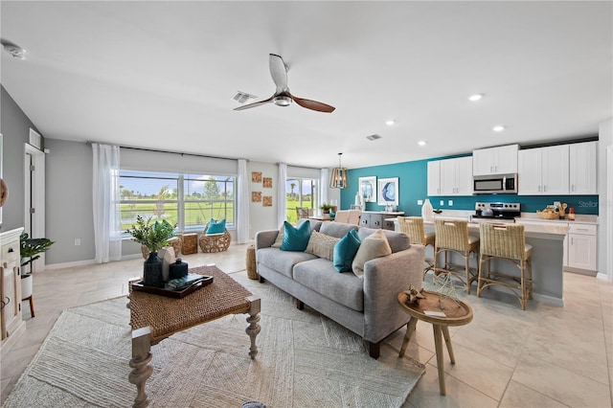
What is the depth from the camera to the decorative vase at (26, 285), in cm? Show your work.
Opposite edges: (26, 274), (27, 298)
Real size parallel to the image plane ≈ 25.2 cm
Apparent size = √((27 - 26)² + (298 - 274)²) = 24 px
Focal length ≈ 230 px
Depth = focal length × real size / apparent size = 230 × 25.2 / 24 = 241.5 cm
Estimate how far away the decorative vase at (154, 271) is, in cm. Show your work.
Opposite edges: (154, 251), (152, 286)
Real size parallel to the image plane ≈ 28.4 cm
Apparent size = √((154 - 152)² + (286 - 251)²) = 35 px
Depth = focal length × real size / apparent size = 230 × 28.4 / 35 = 186.6 cm
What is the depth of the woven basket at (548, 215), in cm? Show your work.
Opposite edges: (536, 214), (558, 215)
Real size parallel to the image plane ≈ 40.0 cm
Apparent size = √((558 - 536)² + (215 - 214)²) = 22 px
Depth = focal length × real size / apparent size = 230 × 40.0 / 22 = 418.2 cm
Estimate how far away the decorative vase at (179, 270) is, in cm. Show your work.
Opposite edges: (178, 258), (178, 279)
Real size parallel to the image plane ≈ 17.8 cm
Apparent size = 279 - 258 = 21 px
Depth = focal length × real size / apparent size = 230 × 17.8 / 21 = 195.0 cm
